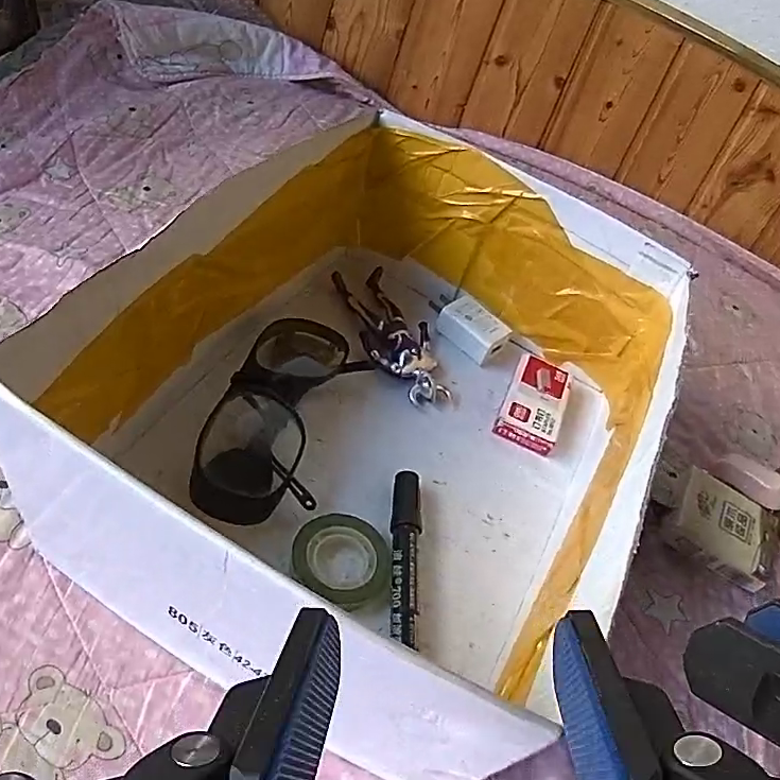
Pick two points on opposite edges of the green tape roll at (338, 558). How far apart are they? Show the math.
True size ≈ 5.0 cm
Edges: (298, 531), (388, 586)
Apparent size = √((388 − 298)² + (586 − 531)²) = 105 px
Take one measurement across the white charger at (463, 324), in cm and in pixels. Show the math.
True size ≈ 4.7 cm
Edges: (442, 307), (496, 351)
Apparent size = √((496 − 442)² + (351 − 307)²) = 70 px
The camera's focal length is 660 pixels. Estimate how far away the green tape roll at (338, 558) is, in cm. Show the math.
Distance = focal length × true size / apparent size = 660 × 5.0 / 105 = 31.4 cm
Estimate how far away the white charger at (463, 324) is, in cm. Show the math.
Distance = focal length × true size / apparent size = 660 × 4.7 / 70 = 44.3 cm
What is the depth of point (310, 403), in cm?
36.9
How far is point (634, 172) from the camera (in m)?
0.657
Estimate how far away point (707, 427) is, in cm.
47.0
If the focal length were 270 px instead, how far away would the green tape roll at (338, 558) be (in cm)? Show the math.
Distance = focal length × true size / apparent size = 270 × 5.0 / 105 = 12.9 cm
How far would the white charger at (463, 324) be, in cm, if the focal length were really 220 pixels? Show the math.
Distance = focal length × true size / apparent size = 220 × 4.7 / 70 = 14.8 cm
